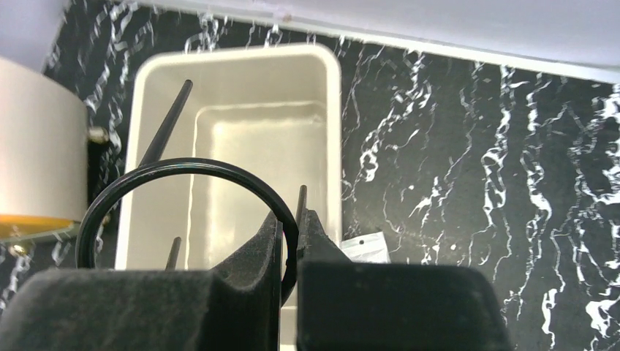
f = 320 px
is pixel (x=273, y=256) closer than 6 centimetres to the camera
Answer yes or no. No.
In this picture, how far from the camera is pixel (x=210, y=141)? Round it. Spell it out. Forty-five centimetres.
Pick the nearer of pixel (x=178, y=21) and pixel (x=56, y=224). Pixel (x=56, y=224).
